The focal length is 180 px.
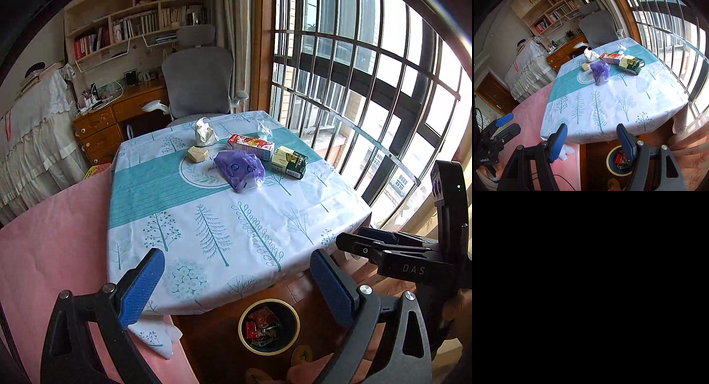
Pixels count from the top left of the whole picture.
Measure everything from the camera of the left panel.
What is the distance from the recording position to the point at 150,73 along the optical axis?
1.21 m

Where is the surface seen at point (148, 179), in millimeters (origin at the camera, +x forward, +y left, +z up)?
(477, 249, 59)

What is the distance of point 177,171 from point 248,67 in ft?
3.08

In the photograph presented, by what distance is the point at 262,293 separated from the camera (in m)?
0.88

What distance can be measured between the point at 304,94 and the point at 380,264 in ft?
3.32

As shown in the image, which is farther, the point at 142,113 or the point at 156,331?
the point at 142,113

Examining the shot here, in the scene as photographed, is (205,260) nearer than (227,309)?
Yes

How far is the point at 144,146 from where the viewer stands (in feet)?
1.96

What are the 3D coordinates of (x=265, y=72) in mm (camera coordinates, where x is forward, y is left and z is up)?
(980, -201, 844)

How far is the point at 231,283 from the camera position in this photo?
0.30 m

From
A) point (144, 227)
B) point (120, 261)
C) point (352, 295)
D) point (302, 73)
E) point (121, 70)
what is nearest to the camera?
point (352, 295)

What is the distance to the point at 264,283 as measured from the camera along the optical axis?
1.146 feet

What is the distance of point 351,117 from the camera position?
25.67 inches

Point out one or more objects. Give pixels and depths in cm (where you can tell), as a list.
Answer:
- crumpled purple plastic bag [240,171]: 44.3 cm
- crumpled white tissue [204,132]: 54.5 cm
- clear plastic wrapper [264,129]
- small cream box [197,153]: 51.2 cm
- table [223,224]: 38.5 cm
- waste bin [269,326]: 68.4 cm

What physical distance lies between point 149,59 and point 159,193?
5.043 feet

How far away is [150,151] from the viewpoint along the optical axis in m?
0.57

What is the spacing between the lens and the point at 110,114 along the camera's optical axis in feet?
3.16

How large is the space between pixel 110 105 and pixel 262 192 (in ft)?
4.04
